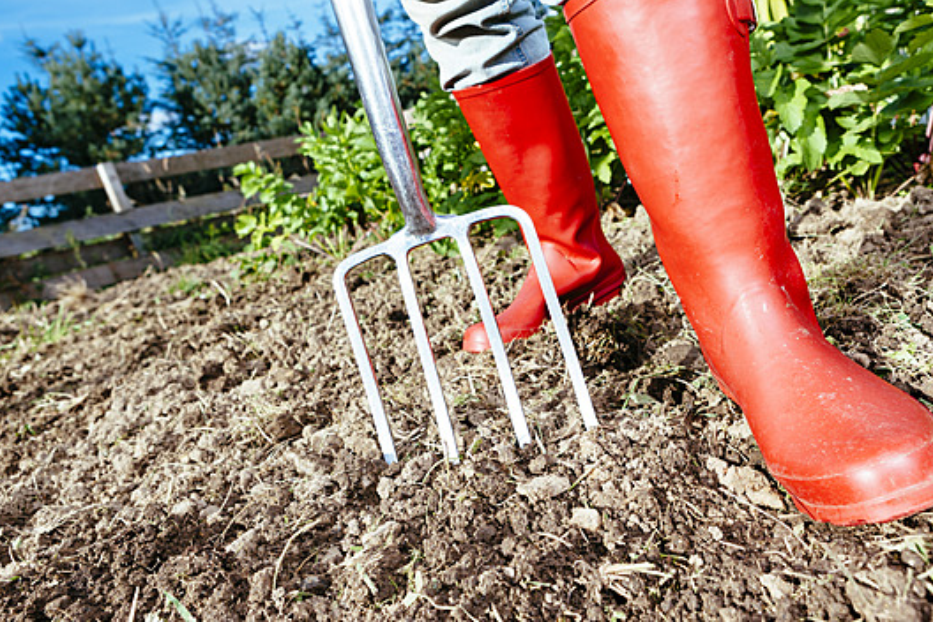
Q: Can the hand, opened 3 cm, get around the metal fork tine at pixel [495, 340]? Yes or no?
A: yes
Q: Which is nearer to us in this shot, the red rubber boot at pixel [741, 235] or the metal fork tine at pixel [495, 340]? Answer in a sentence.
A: The red rubber boot is closest.
